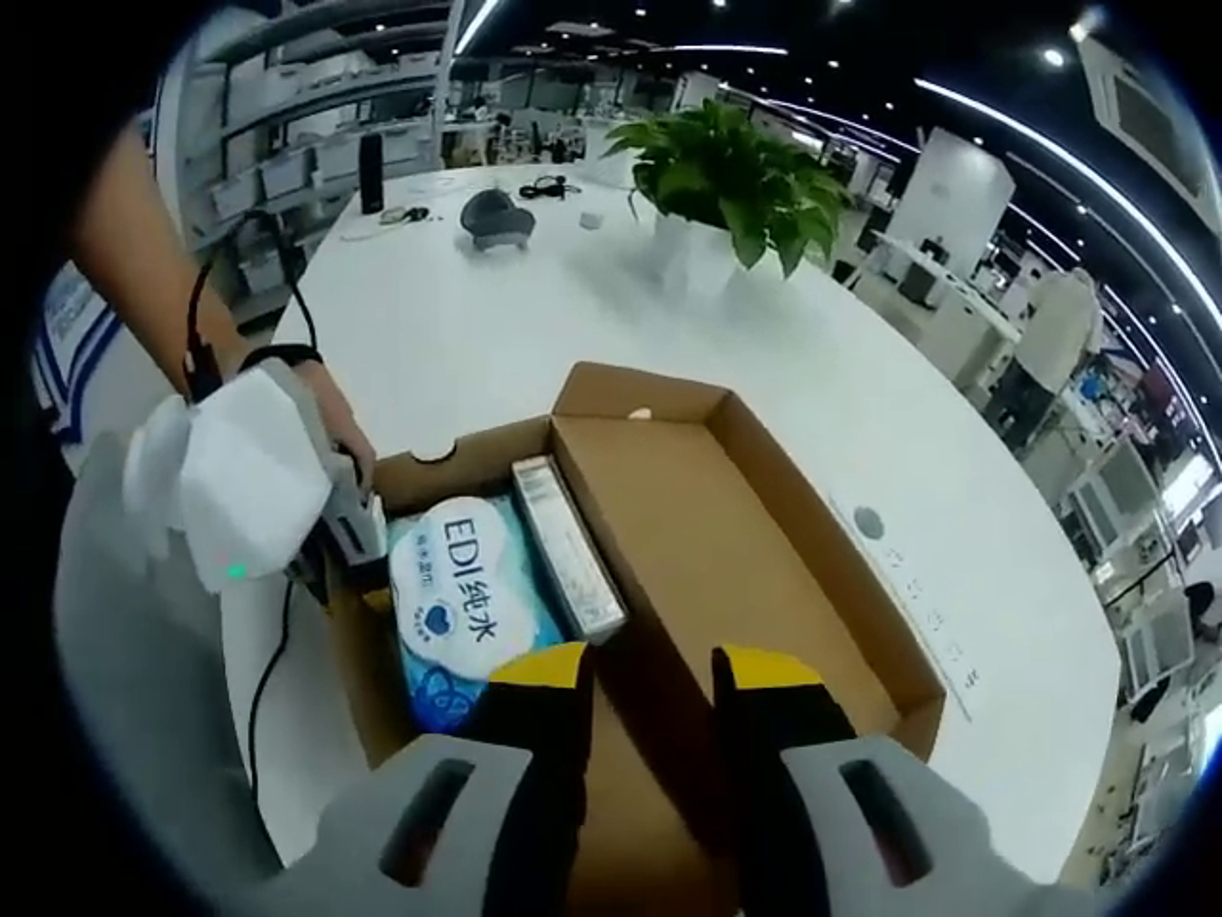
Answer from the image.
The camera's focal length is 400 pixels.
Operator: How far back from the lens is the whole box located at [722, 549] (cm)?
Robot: 23.6 cm
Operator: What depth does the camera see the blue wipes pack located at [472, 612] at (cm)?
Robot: 18.3 cm
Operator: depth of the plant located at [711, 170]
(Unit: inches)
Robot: 16.4 in
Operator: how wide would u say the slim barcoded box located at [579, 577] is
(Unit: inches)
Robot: 1.1 in
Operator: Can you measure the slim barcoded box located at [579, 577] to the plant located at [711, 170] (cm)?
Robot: 50.5 cm
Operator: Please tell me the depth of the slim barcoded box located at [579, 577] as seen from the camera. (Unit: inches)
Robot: 8.1 in
